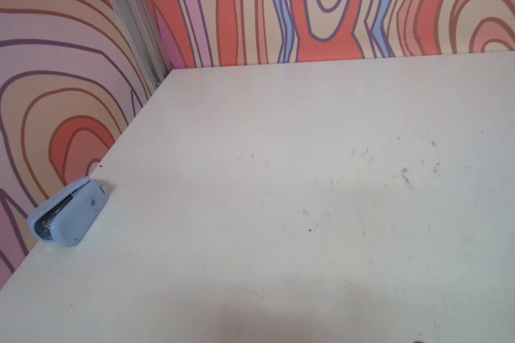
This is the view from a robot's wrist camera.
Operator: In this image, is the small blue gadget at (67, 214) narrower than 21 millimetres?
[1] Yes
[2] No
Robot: [2] No
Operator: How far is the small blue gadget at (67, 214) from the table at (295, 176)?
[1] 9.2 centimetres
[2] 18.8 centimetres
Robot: [2] 18.8 centimetres
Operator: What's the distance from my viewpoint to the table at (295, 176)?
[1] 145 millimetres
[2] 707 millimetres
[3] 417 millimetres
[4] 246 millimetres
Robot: [4] 246 millimetres
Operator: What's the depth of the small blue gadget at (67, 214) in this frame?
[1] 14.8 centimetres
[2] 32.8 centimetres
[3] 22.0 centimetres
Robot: [3] 22.0 centimetres
